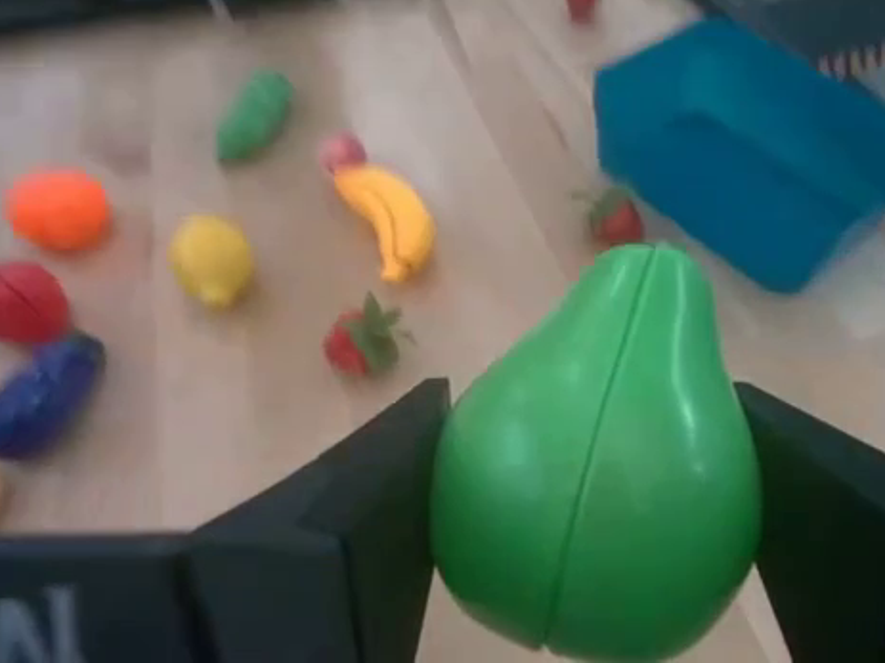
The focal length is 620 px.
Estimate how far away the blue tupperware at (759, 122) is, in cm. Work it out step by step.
Real size ≈ 14.2 cm
Edge pixels: (683, 229), (803, 63)
Size in the image = √((803 - 683)² + (229 - 63)²) = 205 px
Depth = focal length · real size / size in the image = 620 · 14.2 / 205 = 42.9 cm
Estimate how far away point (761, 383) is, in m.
0.347
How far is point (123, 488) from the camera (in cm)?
30.0
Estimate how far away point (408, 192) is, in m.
0.388
